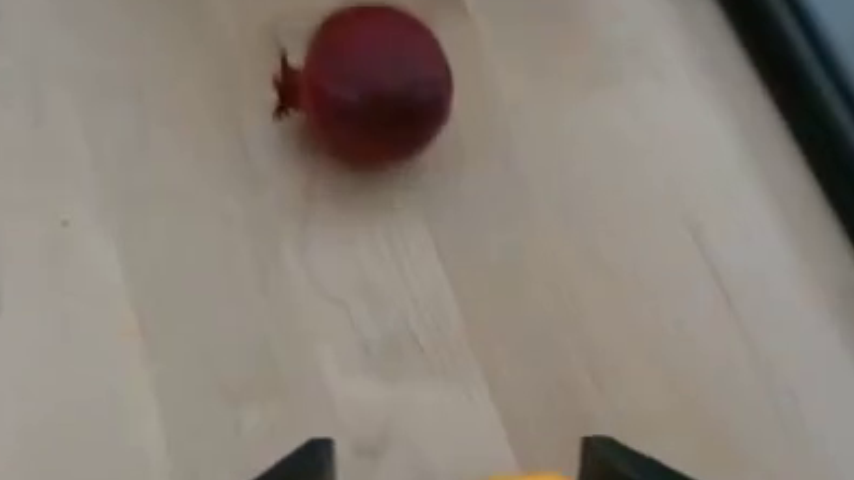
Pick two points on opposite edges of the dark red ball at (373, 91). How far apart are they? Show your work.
Real size ≈ 4.6 cm
Edge pixels: (314, 32), (427, 145)
Size in pixels = √((427 − 314)² + (145 − 32)²) = 160 px
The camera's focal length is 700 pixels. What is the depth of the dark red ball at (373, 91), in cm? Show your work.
Distance = focal length × real size ÷ size in pixels = 700 × 4.6 ÷ 160 = 20.1 cm
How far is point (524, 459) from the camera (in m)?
0.211
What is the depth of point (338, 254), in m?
0.220
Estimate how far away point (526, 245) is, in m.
0.236
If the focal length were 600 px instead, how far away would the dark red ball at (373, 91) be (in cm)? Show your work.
Distance = focal length × real size ÷ size in pixels = 600 × 4.6 ÷ 160 = 17.2 cm
